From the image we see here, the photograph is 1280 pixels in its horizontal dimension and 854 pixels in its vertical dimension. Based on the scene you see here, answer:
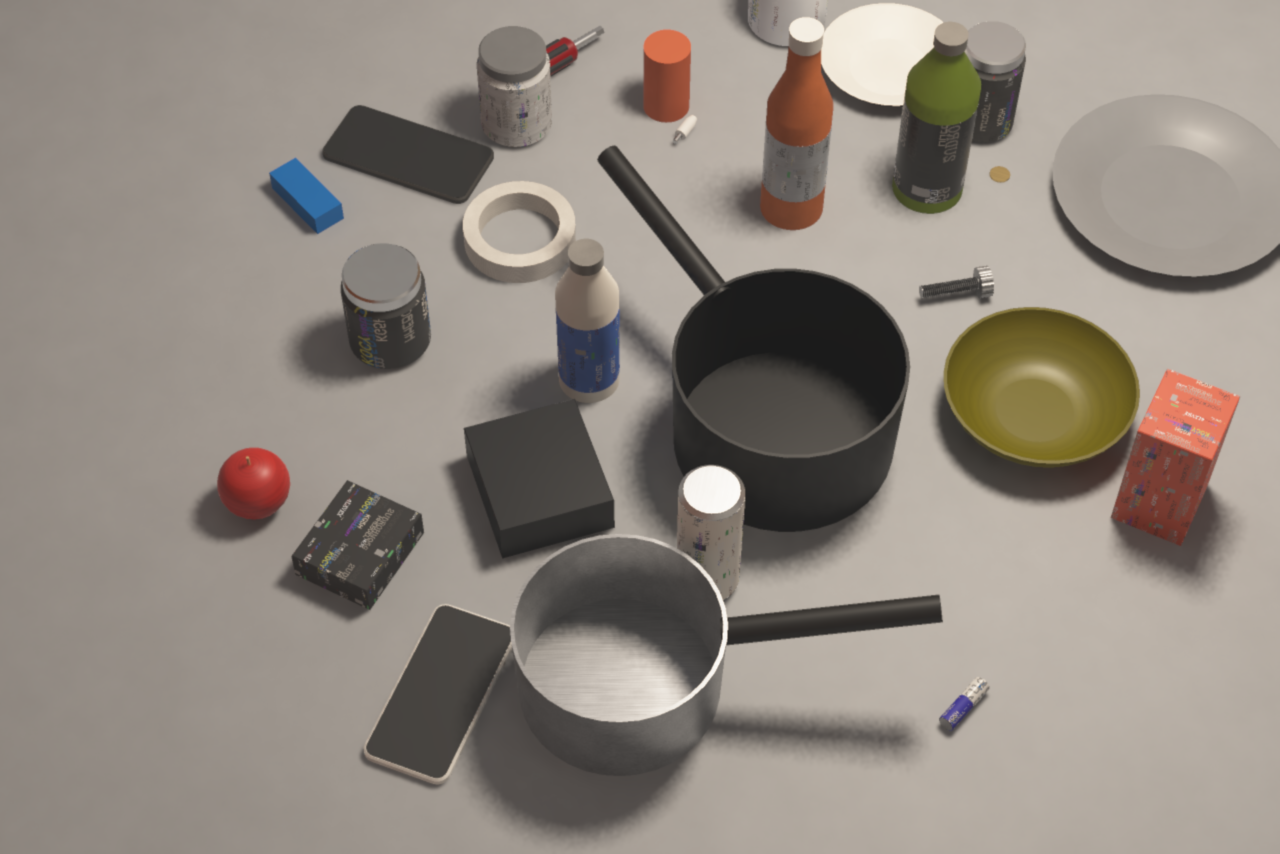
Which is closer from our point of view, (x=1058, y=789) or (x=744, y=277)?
(x=1058, y=789)

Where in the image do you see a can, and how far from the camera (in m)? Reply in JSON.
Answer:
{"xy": [712, 523], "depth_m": 1.772}

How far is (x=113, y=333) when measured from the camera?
6.699ft

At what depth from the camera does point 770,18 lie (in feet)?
7.301

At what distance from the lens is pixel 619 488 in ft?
6.376

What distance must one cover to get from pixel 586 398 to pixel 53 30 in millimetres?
718

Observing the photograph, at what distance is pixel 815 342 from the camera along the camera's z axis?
200.6 cm

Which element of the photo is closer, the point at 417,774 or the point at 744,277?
the point at 417,774

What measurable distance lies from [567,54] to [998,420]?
1.911ft

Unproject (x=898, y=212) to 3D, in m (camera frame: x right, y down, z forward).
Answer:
(0.245, -0.203, 2.129)

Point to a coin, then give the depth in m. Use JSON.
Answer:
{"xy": [999, 174], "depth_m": 2.154}

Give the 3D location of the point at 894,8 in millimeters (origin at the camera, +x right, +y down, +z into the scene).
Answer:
(256, -421, 2260)

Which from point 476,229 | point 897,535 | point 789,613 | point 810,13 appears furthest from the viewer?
point 810,13

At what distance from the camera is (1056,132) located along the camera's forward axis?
7.183ft

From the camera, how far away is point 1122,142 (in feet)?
7.124

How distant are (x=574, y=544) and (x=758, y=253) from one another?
42.8 cm

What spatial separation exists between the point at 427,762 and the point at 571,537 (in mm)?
242

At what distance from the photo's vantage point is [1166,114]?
218.2 centimetres

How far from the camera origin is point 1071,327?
2005 millimetres
